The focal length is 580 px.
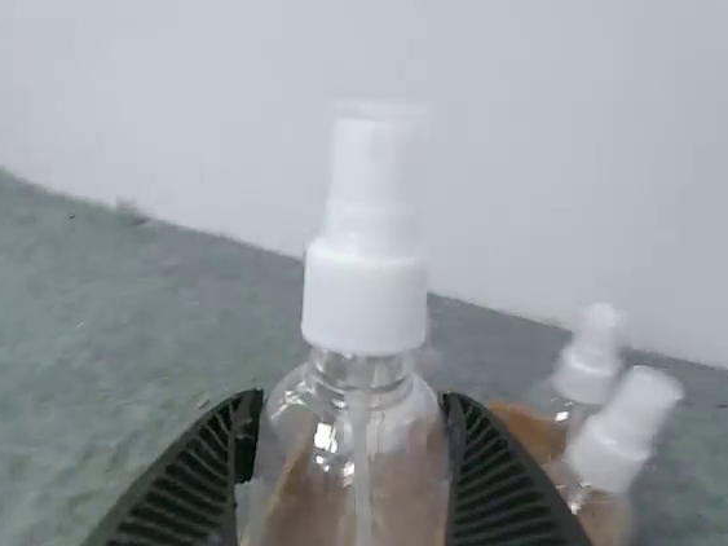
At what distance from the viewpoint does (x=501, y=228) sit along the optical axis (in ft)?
1.40

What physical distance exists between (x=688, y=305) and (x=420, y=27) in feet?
0.86

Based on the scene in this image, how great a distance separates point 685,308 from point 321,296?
38.2 centimetres

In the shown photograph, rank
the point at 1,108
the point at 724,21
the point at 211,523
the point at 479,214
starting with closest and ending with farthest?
the point at 211,523, the point at 724,21, the point at 479,214, the point at 1,108

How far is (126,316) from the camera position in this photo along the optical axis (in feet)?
1.37

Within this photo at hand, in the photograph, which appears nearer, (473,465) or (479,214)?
(473,465)

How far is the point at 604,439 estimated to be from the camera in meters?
0.20

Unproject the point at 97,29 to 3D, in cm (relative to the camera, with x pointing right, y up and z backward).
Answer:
(-21.6, 19.7, -48.4)

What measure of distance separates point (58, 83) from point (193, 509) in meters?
0.55

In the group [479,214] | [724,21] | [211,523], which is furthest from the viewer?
[479,214]

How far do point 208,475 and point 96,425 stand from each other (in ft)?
0.91

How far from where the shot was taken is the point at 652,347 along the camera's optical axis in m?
0.42

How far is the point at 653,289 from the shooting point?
405 mm

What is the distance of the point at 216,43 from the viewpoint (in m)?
0.45

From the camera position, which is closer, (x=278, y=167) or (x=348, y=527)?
(x=348, y=527)

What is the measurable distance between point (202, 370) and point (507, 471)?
0.31 meters

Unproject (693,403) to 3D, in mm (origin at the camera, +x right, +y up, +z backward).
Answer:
(211, -83, -368)

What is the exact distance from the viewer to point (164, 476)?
9.4 centimetres

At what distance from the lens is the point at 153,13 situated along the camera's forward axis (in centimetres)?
45.7

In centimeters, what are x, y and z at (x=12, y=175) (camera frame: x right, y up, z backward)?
(-35.0, 9.7, -59.3)

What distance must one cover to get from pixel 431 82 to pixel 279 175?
14.7 cm

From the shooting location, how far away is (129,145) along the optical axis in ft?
1.73

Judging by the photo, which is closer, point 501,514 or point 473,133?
point 501,514
